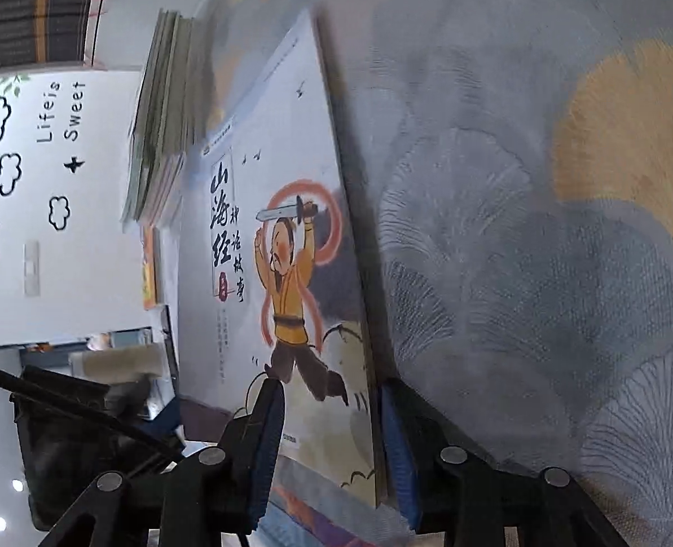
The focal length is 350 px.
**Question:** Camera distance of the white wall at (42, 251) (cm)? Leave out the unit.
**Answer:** 118.8

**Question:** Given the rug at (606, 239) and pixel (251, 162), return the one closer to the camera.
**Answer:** rug at (606, 239)

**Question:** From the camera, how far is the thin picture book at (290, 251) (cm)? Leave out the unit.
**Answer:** 13.2

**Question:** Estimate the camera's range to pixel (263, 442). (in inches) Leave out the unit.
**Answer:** 3.1

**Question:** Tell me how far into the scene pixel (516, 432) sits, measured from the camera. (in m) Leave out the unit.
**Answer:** 0.061

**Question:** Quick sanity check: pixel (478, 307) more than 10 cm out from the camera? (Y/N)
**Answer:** N.

